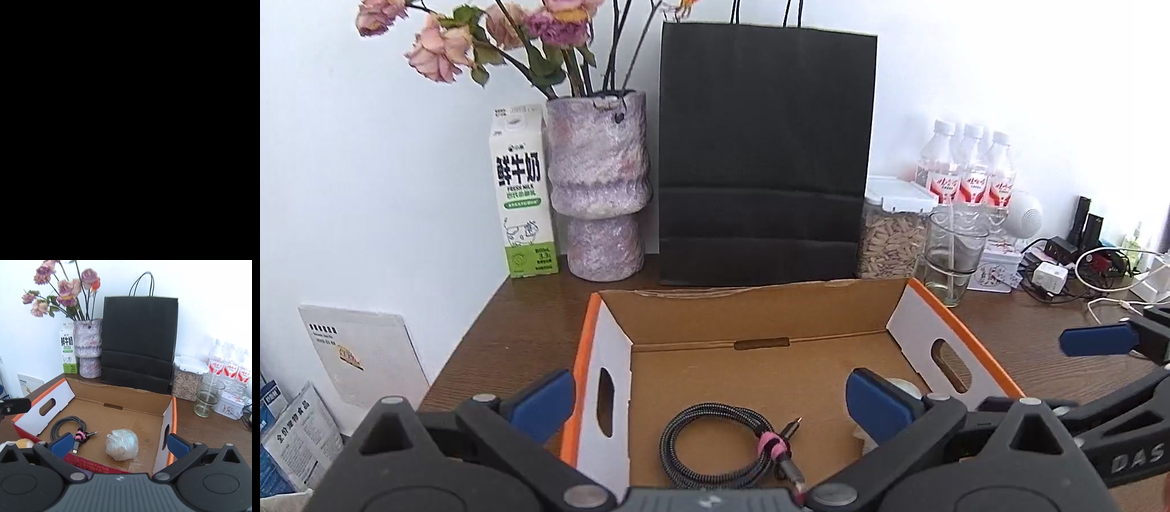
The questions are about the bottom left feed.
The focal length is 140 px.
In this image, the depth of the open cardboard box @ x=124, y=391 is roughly 15.1 inches.
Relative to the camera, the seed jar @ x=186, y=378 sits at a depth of 17.0 inches.
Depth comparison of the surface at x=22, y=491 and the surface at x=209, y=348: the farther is the surface at x=209, y=348.
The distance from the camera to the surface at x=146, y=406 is 15.2 inches.
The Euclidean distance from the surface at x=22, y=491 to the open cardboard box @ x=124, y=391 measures 13.9 inches.
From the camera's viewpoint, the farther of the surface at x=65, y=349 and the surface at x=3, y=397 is the surface at x=3, y=397.
